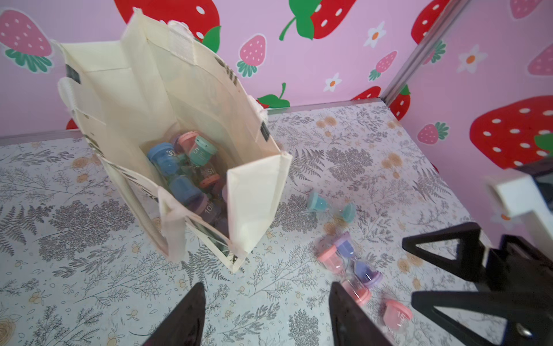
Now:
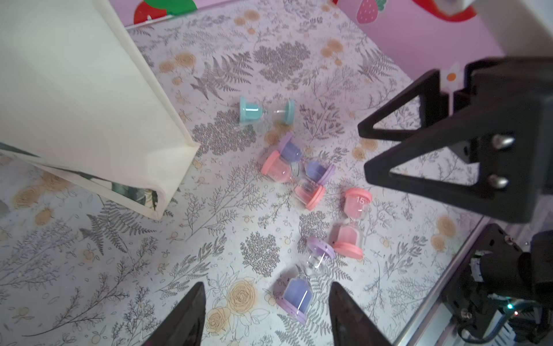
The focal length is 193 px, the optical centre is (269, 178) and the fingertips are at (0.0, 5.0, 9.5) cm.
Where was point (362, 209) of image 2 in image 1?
[400, 324]
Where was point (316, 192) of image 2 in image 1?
[362, 294]
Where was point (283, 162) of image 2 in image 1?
[337, 256]
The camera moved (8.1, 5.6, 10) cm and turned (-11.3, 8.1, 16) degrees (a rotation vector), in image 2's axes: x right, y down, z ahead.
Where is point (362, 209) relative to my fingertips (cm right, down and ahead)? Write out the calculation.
Same point in image 1: (400, 324)
Lens distortion: small, but non-square pixels can throw off triangulation
Depth by eye ≈ 30.8 cm
Right of the camera ≈ 14.7 cm
Down from the camera ≈ 4.7 cm
Offset = (right, down, depth) - fingertips = (14.7, 4.7, 30.8) - (0.0, 5.0, 9.5) = (14.7, -0.3, 21.3) cm
Between the fingers? no
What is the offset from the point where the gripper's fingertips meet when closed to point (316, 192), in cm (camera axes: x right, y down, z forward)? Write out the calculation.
Same point in image 1: (362, 294)
Lens distortion: small, but non-square pixels can throw off triangulation
Depth by eye ≈ 29.7 cm
Right of the camera ≈ 7.1 cm
Down from the camera ≈ 2.0 cm
Offset = (right, down, depth) - fingertips = (7.1, 2.0, 29.7) - (0.0, 5.0, 9.5) = (7.1, -3.0, 20.2) cm
Between the fingers? no
